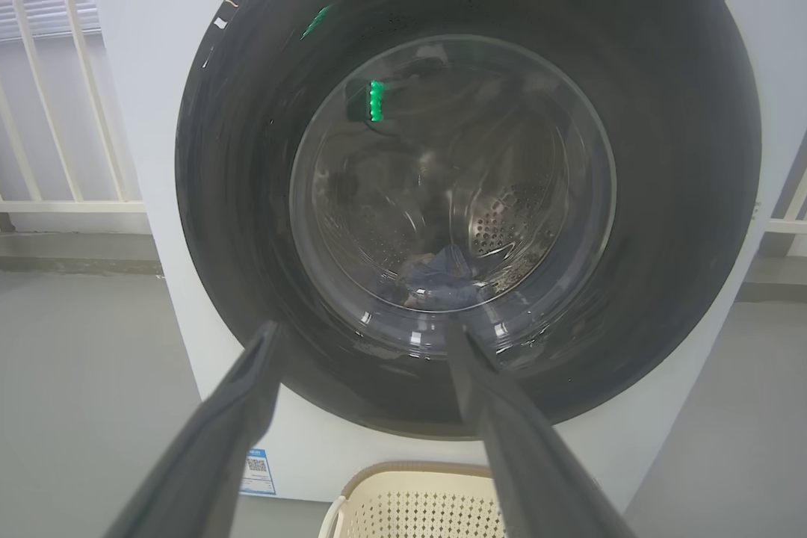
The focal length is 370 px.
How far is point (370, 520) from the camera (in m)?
0.534
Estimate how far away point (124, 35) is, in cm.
26.9
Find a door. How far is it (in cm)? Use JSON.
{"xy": [682, 187], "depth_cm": 28.4}
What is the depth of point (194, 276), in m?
0.371
